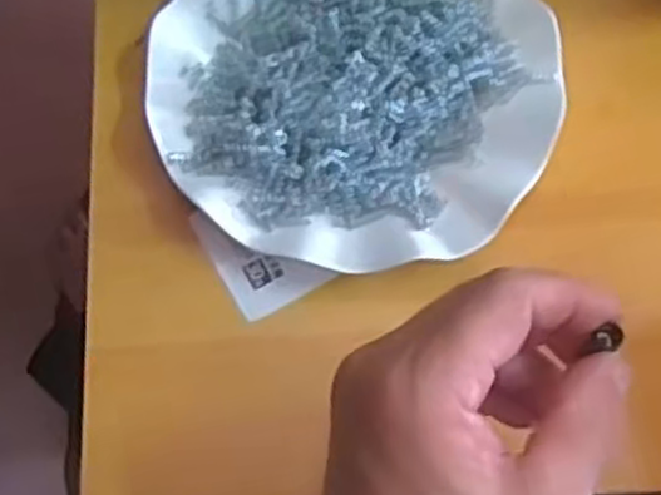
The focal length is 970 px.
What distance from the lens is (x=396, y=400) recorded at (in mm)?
269

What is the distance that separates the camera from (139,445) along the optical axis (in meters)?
0.40

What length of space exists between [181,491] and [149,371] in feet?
0.17

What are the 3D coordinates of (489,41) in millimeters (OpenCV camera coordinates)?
(72, -93, 446)

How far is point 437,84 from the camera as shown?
438mm

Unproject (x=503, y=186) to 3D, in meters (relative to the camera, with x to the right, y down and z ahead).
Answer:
(0.076, -0.027, 0.426)

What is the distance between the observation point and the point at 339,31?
45.2 centimetres

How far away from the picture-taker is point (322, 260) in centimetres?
41.1

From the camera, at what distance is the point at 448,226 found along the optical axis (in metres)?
0.42

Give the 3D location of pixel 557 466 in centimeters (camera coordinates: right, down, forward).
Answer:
(6.6, 6.4, 28.1)

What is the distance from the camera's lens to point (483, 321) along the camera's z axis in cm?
28.0

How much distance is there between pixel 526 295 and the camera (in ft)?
0.94

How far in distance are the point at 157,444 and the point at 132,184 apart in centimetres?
12.5

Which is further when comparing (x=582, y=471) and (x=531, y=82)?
(x=531, y=82)

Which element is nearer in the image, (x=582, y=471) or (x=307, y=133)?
(x=582, y=471)

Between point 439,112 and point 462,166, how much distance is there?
0.03m

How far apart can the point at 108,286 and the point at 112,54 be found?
121 millimetres

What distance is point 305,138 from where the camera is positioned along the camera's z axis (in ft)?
1.40

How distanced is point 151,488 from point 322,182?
0.15m
